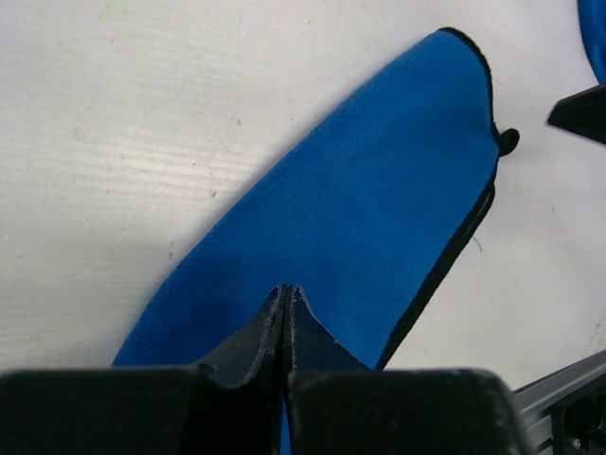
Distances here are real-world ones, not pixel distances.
<question>Distance of the spot at pixel [360, 36] relative to the spot at pixel [540, 431]? Tell me briefly.</question>
<answer>Just about 38.0 centimetres.</answer>
<question>depth from camera for the spot at pixel [514, 348]
Tell me briefly.</question>
<answer>It's roughly 32.7 centimetres from the lens.</answer>
<question>Depth of the spot at pixel [519, 183] from the viewer? Tell me briefly.</question>
<answer>Roughly 33.5 centimetres.</answer>
<question>Measure the spot at pixel [91, 209] to the spot at pixel [413, 308], straight line. Tell me briefly.</question>
<answer>Approximately 19.5 centimetres.</answer>
<question>i need the depth for the spot at pixel [91, 209]
Tell me briefly.</question>
<answer>Its depth is about 15.4 centimetres.</answer>
